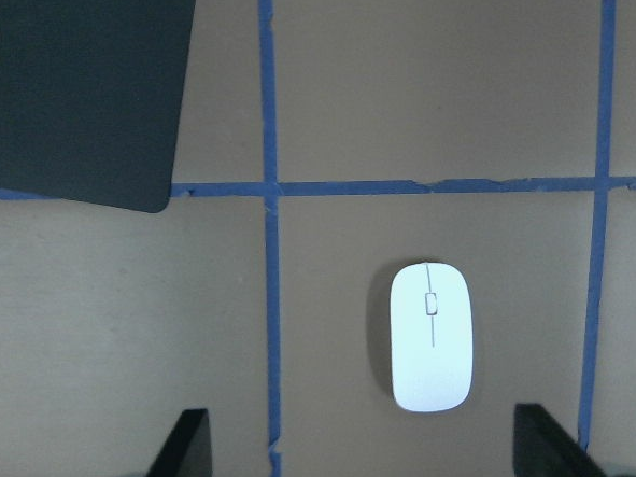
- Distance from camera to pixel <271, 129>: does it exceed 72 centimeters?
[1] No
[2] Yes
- 1
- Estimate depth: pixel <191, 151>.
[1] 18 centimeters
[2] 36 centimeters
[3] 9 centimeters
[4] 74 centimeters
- 2
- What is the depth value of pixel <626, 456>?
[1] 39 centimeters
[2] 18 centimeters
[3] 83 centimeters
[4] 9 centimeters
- 1
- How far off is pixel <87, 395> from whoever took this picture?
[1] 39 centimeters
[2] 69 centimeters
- 1
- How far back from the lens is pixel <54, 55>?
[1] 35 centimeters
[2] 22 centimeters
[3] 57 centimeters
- 1
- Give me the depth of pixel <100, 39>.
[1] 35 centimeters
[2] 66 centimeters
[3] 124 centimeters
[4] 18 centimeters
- 1
